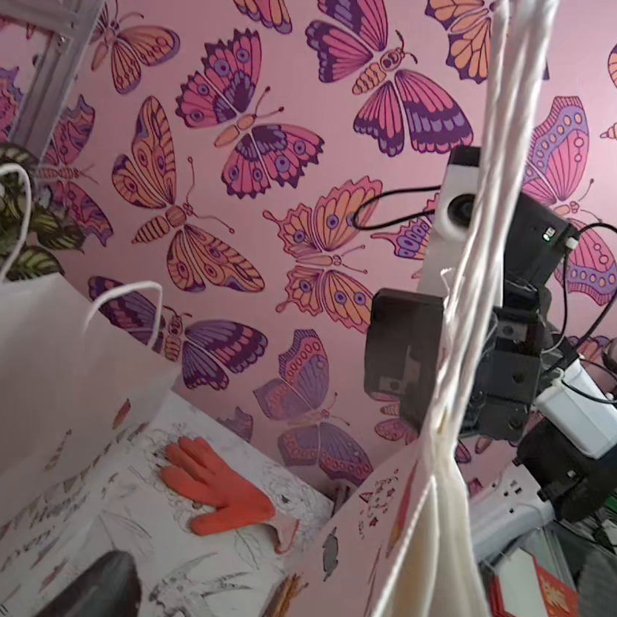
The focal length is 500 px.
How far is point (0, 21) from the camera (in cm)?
64.2
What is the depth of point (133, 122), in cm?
76.8
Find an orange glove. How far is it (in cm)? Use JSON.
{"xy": [197, 473], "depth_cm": 70.4}
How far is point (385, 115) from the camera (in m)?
0.722
